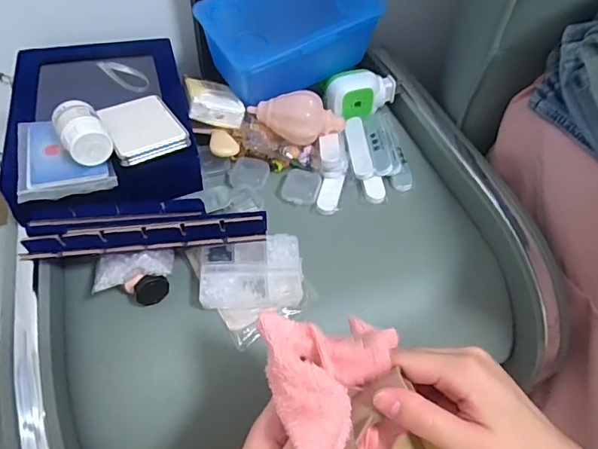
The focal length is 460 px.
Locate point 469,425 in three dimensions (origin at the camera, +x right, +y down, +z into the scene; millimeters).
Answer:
(85, 100, 231)

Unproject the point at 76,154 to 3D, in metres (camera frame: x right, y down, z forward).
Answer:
(-0.166, -0.052, 0.345)

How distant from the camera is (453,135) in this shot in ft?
1.612

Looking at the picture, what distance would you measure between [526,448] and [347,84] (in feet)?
1.228

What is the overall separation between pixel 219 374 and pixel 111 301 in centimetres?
10.7

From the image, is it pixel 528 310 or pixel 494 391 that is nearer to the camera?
pixel 494 391

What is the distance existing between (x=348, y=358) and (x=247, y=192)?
225 mm

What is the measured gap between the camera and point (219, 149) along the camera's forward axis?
1.415ft

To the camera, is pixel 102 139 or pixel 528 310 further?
pixel 528 310

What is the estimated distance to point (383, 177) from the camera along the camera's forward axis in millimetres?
470

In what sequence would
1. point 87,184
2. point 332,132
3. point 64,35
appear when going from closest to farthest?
point 87,184 → point 332,132 → point 64,35

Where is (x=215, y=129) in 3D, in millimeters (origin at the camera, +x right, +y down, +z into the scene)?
(-83, -94, 460)

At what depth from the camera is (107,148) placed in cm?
35.3

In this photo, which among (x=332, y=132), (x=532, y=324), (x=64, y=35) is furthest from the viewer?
(x=64, y=35)

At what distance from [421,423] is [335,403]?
45 mm

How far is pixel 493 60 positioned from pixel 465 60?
5.0 centimetres

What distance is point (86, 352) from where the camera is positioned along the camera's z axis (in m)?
0.359

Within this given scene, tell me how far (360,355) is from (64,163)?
268 mm

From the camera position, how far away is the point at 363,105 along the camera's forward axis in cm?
50.6

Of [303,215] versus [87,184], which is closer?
[87,184]

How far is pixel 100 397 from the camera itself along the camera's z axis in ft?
1.149

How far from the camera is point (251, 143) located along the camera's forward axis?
0.446 meters

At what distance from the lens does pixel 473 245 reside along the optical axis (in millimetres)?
436
